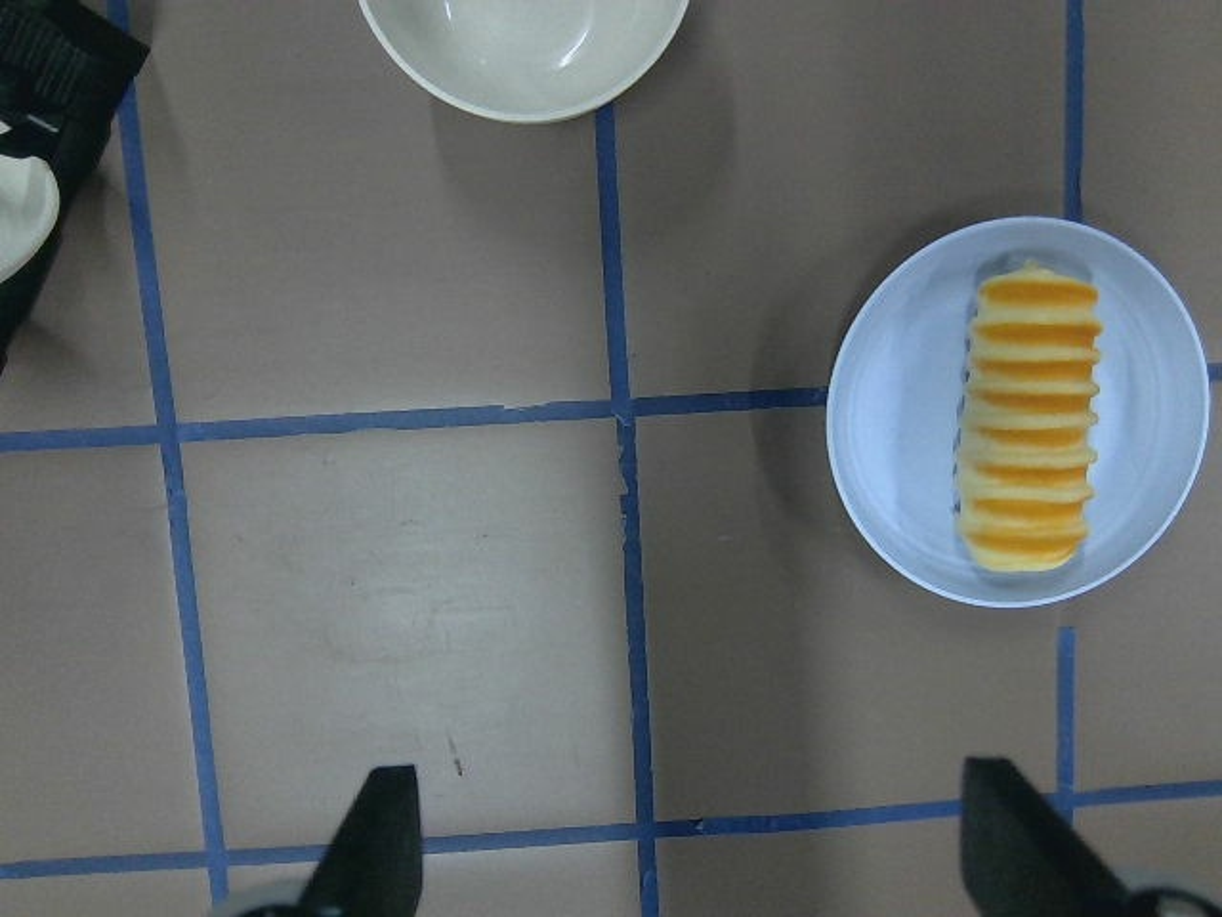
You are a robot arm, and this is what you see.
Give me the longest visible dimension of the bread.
6.2 inches.
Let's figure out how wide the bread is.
2.6 inches.
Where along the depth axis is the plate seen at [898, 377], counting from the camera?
18.6 inches.
